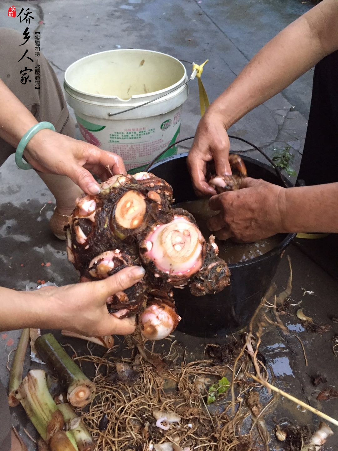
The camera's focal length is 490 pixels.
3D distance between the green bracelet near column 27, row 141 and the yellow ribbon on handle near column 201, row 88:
396 millimetres
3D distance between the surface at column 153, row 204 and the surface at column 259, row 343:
394 millimetres
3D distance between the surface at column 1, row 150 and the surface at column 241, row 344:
583 millimetres
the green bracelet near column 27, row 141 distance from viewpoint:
802 millimetres
